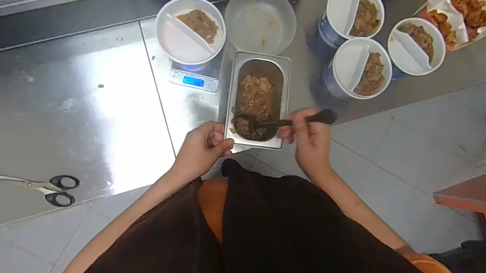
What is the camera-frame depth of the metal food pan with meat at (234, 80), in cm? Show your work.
Edge pixels: (264, 53), (252, 148)
Physical span across the line of sight ≈ 19.0 cm
Span in pixels = sqrt((264 - 252)^2 + (148 - 53)^2) = 96 px
Focal length ≈ 250 px
Depth = focal length * physical span / span in pixels = 250 * 19.0 / 96 = 49.5 cm
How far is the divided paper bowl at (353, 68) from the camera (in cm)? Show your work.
Edge pixels: (323, 72), (392, 71)
Physical span across the line of sight ≈ 15.3 cm
Span in pixels = sqrt((392 - 323)^2 + (72 - 71)^2) = 69 px
Depth = focal length * physical span / span in pixels = 250 * 15.3 / 69 = 55.4 cm
